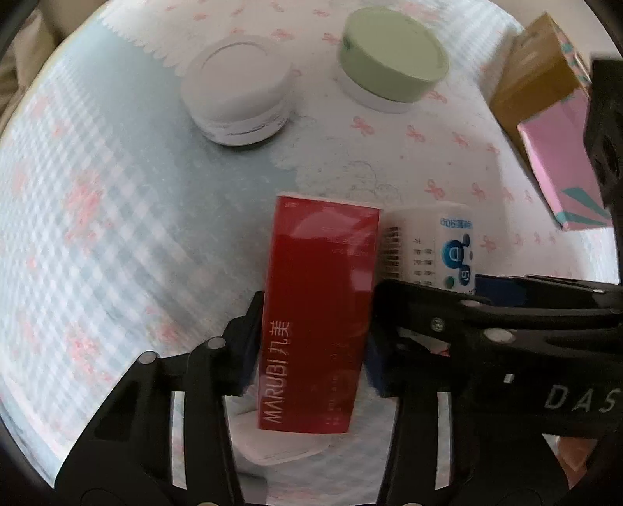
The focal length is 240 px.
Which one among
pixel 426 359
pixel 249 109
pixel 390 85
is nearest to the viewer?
pixel 426 359

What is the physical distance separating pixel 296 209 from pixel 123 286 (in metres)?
0.109

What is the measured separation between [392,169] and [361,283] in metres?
0.075

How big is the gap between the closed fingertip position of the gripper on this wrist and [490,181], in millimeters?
148

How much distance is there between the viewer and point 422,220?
85mm

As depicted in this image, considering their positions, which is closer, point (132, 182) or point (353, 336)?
point (353, 336)

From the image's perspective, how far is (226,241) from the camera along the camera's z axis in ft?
0.366

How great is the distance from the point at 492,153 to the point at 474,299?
13.8 centimetres

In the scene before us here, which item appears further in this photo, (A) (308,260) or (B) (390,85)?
(B) (390,85)

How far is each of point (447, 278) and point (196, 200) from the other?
0.391 ft

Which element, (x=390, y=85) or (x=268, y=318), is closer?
(x=268, y=318)

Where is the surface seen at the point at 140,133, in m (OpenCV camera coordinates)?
(-0.104, -0.065, 0.108)

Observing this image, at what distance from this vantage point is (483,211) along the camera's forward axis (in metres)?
0.129

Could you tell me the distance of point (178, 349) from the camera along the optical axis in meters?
0.104

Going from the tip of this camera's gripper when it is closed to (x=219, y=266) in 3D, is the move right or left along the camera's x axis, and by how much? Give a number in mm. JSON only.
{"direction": "left", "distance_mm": 44}

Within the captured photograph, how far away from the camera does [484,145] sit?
0.133 m

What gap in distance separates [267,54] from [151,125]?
8.5 cm

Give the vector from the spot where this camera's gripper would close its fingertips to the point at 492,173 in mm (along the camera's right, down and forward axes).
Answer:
(132, -83, 2)

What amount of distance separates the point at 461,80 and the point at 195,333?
0.258m

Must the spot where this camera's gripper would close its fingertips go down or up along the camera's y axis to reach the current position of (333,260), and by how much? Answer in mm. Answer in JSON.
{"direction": "up", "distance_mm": 28}

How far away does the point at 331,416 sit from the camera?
0.256 feet

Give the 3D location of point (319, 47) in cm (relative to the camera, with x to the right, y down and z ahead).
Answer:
(0.6, -12.9, 12.3)

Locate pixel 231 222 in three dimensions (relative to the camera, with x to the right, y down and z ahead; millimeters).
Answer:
(-39, -8, 112)

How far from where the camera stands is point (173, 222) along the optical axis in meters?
0.109

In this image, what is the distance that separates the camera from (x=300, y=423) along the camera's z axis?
7.6 centimetres

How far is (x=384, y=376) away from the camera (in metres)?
0.062

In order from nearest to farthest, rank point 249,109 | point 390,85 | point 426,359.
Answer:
point 426,359, point 249,109, point 390,85
